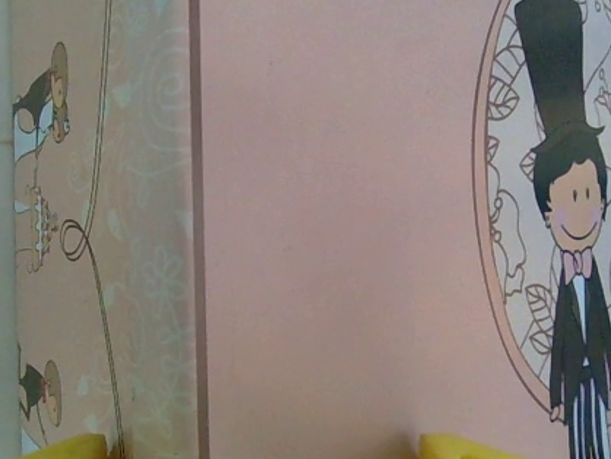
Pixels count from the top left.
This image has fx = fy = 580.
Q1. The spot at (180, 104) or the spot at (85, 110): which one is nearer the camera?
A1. the spot at (180, 104)

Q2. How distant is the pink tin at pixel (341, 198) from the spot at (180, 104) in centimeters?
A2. 3cm

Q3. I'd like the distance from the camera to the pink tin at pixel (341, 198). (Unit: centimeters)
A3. 10cm

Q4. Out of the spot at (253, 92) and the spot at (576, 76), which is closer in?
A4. the spot at (253, 92)

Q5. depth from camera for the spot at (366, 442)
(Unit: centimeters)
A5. 9cm

